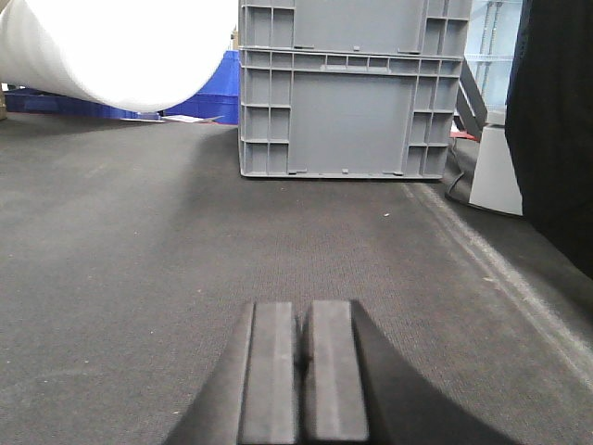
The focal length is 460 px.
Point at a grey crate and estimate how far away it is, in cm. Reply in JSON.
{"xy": [324, 115], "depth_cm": 83.3}
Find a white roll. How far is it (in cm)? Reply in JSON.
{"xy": [128, 55], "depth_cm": 118.0}
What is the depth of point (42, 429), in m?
0.291
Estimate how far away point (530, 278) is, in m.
0.526
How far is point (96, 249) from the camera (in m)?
0.544
